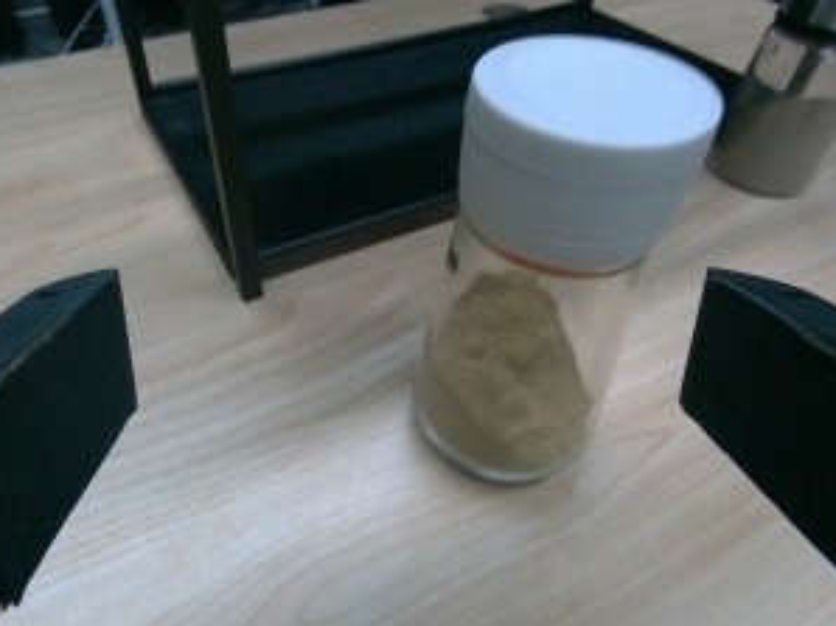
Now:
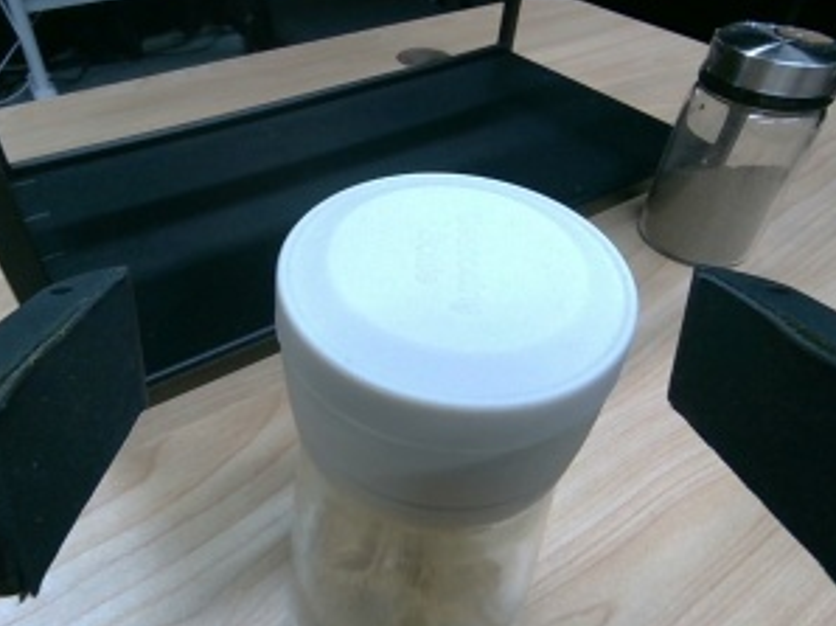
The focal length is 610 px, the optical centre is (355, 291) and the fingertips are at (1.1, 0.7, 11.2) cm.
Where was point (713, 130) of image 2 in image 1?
[786, 68]
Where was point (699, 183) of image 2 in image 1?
[769, 117]
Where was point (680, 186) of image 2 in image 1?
[750, 121]
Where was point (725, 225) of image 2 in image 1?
[790, 156]
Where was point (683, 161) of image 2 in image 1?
[753, 98]
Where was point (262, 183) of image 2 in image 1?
[368, 109]
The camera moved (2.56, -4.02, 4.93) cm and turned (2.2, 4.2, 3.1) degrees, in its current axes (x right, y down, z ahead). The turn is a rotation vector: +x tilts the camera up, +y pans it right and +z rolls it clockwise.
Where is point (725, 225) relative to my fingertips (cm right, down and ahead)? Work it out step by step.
In image 1: (790, 156)
Lens distortion: small
Without the rotation = (790, 156) rotated by (-2.2, -4.2, -3.1) degrees = (716, 165)
Shift in y = 165 − 225 = -60 px
Pixels from centre = 165 − 291 = -126 px
Depth = (focal length × move down − pixels from centre × move ahead) / shift = (610 × (-4.02) − (-126) × 4.93) / (-60) = (-2452.2 − (-621.18)) / (-60) = -1831.02 / (-60) = 30.5 cm
Right of the camera ≈ 18.7 cm
Down from the camera ≈ -3.3 cm
Offset = (right, down, depth) − fingertips = (18.7, -3.3, 30.5) − (1.1, 0.7, 11.2) = (17.6, -4.0, 19.3) cm
Between the fingers? no
